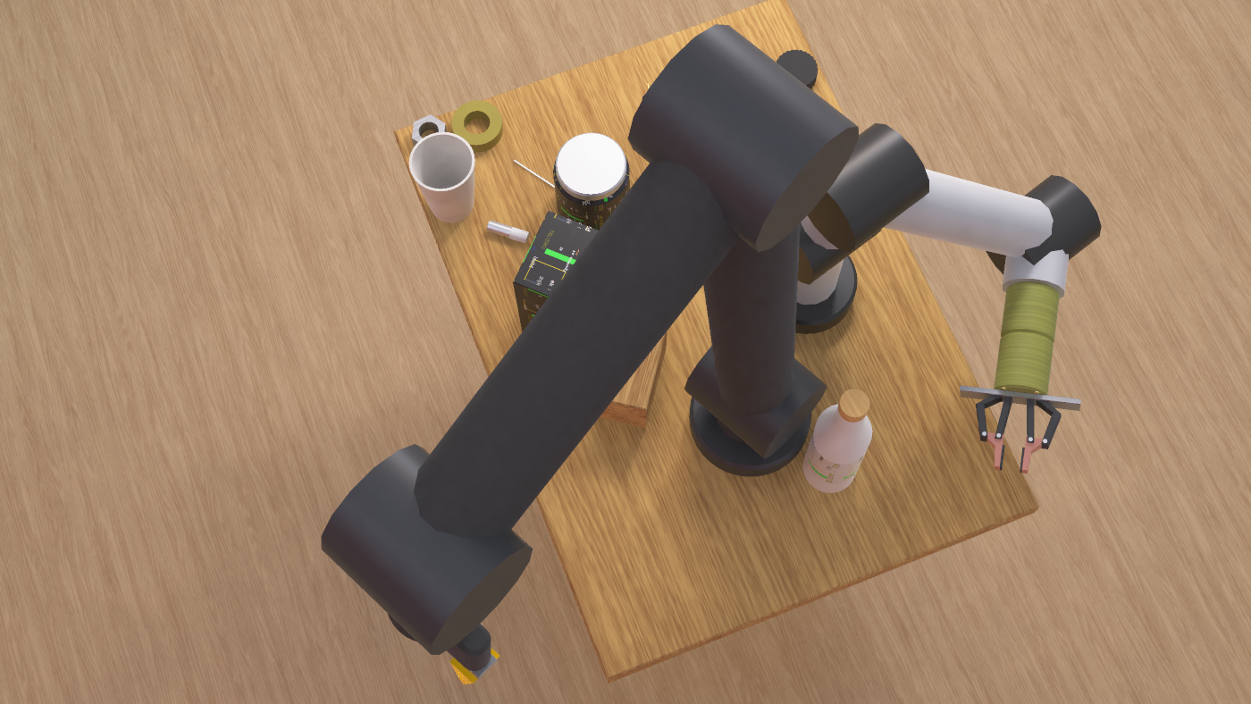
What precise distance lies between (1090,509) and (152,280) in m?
1.50

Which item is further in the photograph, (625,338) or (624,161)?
(624,161)

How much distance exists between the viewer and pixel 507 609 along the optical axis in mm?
2410

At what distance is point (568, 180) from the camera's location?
1.86 m

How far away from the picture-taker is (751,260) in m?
1.22

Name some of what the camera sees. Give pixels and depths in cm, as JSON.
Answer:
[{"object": "jar", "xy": [590, 179], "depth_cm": 186.0}]

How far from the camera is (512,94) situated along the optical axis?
201.9 centimetres

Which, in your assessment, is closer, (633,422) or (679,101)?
(679,101)

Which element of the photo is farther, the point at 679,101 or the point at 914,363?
the point at 914,363

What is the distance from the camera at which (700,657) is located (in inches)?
93.85

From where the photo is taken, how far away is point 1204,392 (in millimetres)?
2518

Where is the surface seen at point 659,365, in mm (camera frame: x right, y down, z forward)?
(39, 16, 1862)

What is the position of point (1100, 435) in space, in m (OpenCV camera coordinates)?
(0.725, 0.127, 2.496)

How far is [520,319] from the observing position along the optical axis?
186.3 cm

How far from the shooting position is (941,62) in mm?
2721

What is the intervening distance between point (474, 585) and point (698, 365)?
2.122 feet

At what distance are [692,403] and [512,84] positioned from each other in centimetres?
103.6

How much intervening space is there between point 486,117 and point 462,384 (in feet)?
2.09
